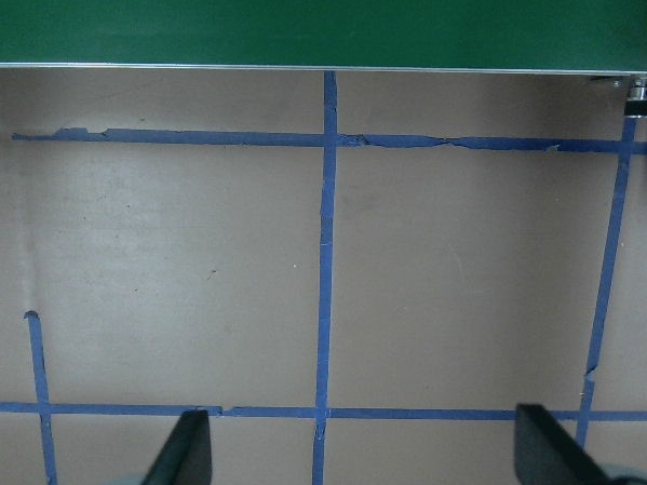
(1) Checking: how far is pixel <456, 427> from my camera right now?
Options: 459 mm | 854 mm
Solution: 459 mm
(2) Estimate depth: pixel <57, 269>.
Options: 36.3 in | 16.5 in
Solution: 16.5 in
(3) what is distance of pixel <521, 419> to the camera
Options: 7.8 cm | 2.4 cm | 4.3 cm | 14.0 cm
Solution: 14.0 cm
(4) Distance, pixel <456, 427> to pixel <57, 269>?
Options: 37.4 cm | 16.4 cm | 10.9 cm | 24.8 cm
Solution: 37.4 cm
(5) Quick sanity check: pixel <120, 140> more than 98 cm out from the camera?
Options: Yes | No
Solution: No
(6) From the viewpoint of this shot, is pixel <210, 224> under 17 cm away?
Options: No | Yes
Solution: No
